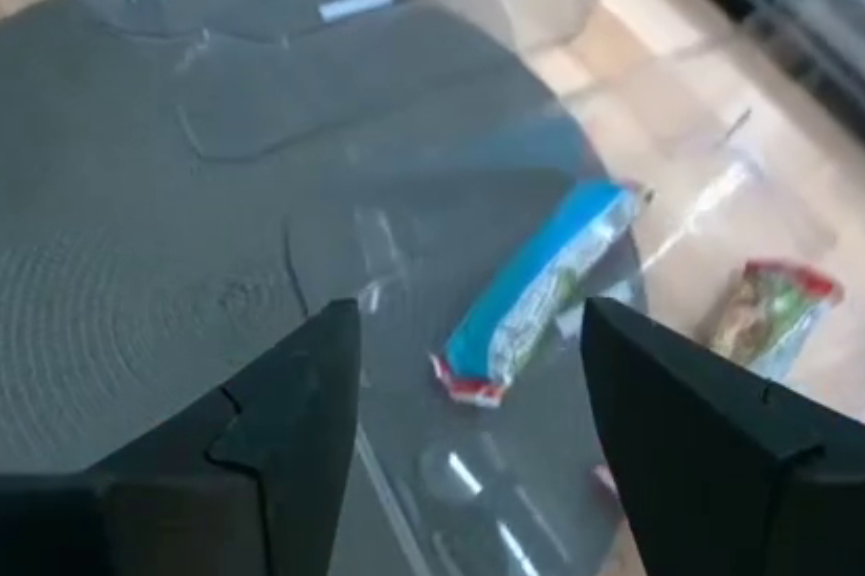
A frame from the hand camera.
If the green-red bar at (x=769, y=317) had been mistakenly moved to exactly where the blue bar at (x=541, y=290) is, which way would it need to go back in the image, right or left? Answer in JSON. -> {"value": "right"}
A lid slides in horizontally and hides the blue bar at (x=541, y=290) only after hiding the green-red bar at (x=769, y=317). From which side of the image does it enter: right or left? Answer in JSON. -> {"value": "right"}
